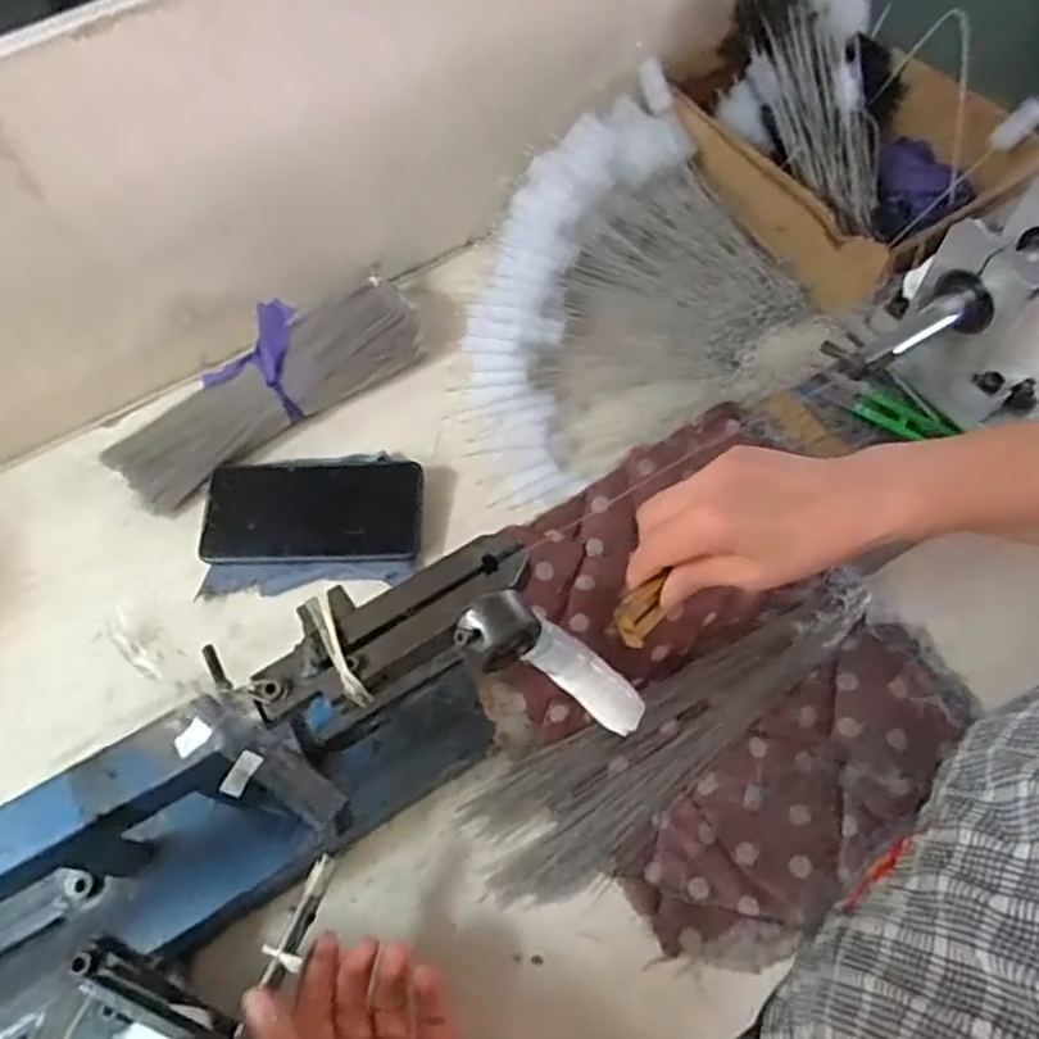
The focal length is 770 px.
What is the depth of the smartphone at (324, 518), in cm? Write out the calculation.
Edge pixels: (204, 514), (421, 508)
Actual span parallel to the image plane ≈ 15.9 cm
Span in pixels = √((421 − 204)² + (514 − 508)²) = 217 px
Distance = focal length × actual span / span in pixels = 770 × 15.9 / 217 = 56.4 cm
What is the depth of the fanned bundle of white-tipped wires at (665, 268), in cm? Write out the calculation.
Edge pixels: (491, 467), (783, 262)
Actual span parallel to the image plane ≈ 28.6 cm
Span in pixels = √((783 − 491)² + (467 − 262)²) = 357 px
Distance = focal length × actual span / span in pixels = 770 × 28.6 / 357 = 61.7 cm
